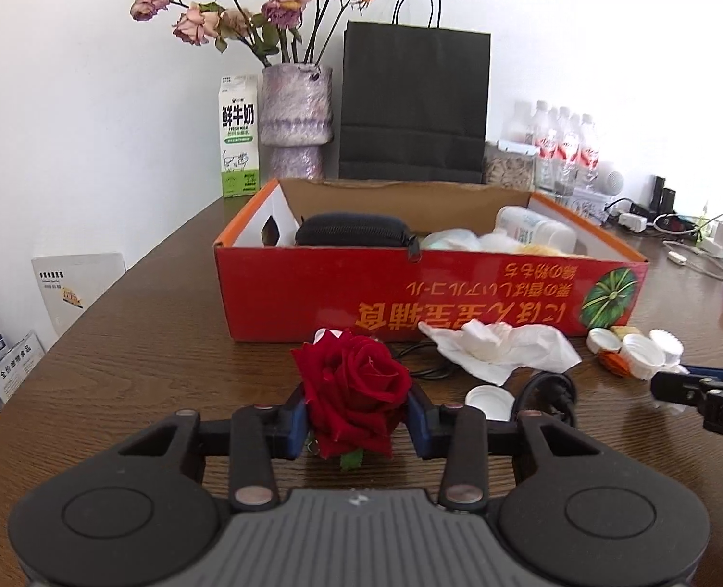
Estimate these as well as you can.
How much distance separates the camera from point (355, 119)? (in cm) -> 55.6
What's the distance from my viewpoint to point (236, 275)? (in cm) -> 20.7
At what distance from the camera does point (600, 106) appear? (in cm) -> 60.7
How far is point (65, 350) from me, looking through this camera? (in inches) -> 8.3
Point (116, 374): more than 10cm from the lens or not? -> yes
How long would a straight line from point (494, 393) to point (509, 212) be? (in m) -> 0.220
